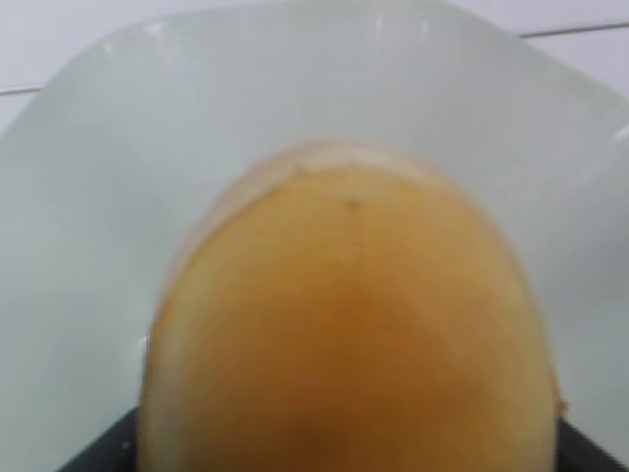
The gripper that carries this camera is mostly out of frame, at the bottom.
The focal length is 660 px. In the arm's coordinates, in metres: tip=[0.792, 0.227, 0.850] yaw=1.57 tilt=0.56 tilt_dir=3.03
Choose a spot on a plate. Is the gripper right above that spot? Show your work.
Plate: at (31, 268)
Going straight down, the gripper lands at: (337, 451)
Error right in the picture ≈ -0.073 m
Error up in the picture ≈ 0.041 m
Picture right, in the arm's axes = (cos(yaw), sin(yaw)) = (cos(1.57), sin(1.57)) = (0.001, 1.000)
Picture up, in the arm's axes = (-sin(yaw), cos(yaw)) = (-1.000, 0.001)
Move = error right × picture right + error up × picture up = -0.073 × (0.001, 1.000) + 0.041 × (-1.000, 0.001) = (-0.041, -0.073) m
Target = tip + move = (0.792, 0.227) + (-0.041, -0.073) = (0.751, 0.154) m
Length of the move = √((-0.041)² + (-0.073)²) = 0.084 m
Lined up (within 0.02 m)? 0.084 ≥ 0.02, so no
